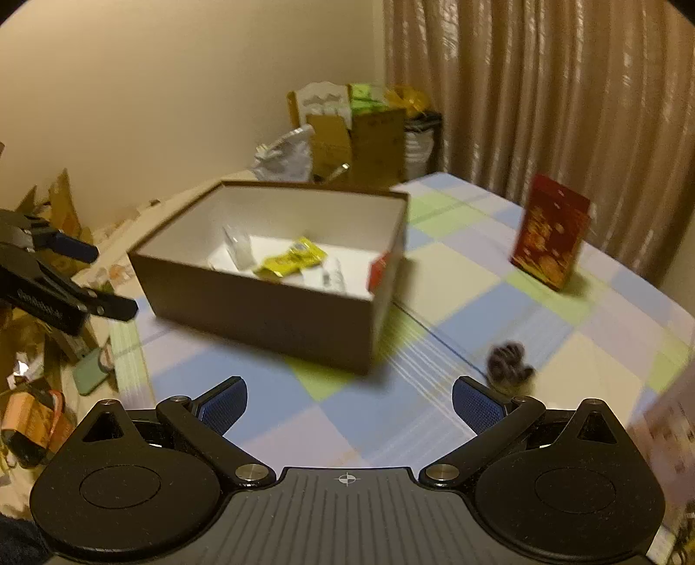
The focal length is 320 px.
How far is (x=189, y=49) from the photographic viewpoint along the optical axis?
1.098 meters

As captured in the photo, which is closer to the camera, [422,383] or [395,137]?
[422,383]

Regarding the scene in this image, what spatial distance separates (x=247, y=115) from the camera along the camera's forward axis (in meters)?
1.518

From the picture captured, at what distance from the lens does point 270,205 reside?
540 mm

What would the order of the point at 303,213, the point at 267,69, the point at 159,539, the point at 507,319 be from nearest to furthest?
1. the point at 159,539
2. the point at 507,319
3. the point at 303,213
4. the point at 267,69

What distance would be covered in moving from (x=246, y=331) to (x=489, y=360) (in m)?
0.288

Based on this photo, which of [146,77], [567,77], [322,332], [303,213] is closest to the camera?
[322,332]

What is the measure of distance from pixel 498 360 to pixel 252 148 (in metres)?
1.770

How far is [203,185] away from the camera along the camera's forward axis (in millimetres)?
1577

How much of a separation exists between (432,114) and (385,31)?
0.725 meters

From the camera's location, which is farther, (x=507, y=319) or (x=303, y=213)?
(x=303, y=213)

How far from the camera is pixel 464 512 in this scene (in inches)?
1.76

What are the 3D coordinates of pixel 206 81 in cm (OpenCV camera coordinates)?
(-71.6, -112.4, 126.5)

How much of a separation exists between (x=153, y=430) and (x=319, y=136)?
139.4cm

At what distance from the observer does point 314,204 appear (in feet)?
1.683

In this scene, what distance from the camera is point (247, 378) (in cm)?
36.3

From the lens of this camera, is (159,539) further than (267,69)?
No

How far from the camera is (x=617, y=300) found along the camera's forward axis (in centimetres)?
42.6

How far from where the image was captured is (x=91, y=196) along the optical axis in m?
1.206

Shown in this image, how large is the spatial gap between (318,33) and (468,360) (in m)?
1.970

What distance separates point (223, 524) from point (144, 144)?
1.782 m

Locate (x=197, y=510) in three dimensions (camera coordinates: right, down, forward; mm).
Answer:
(-25, 36, 42)

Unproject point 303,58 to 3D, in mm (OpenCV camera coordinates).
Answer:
(-248, -1401, 1478)
